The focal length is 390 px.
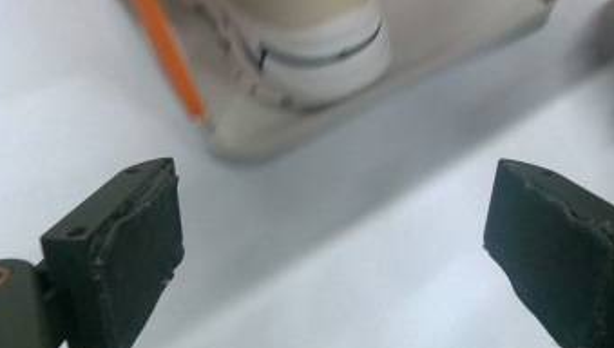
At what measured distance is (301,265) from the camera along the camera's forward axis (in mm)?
167

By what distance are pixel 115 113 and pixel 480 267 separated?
7.59 inches

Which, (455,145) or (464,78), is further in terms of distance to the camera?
(464,78)

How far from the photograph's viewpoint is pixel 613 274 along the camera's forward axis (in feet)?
0.215

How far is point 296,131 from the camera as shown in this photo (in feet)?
0.642

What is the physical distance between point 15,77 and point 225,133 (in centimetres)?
12.6

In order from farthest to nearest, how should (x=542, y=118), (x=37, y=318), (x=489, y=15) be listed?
1. (x=489, y=15)
2. (x=542, y=118)
3. (x=37, y=318)

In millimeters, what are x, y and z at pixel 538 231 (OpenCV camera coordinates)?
(49, 12, 82)

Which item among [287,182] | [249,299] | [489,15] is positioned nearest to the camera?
[249,299]

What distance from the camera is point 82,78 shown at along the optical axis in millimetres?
217

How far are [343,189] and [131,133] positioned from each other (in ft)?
0.362

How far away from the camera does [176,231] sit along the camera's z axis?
9.6 centimetres

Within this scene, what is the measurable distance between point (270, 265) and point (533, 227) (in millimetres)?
108

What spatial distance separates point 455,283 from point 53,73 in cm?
23.4

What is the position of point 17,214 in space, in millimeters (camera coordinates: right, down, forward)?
(-131, 18, 176)

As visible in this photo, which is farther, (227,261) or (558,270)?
(227,261)

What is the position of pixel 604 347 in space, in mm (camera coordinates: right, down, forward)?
(54, 31, 69)

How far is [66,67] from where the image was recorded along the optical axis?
0.221 meters

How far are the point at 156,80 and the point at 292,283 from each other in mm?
135

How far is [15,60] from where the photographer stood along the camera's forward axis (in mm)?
223

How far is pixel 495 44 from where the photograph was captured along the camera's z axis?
9.32 inches

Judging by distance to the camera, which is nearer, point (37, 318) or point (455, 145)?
point (37, 318)

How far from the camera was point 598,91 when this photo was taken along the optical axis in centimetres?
21.9
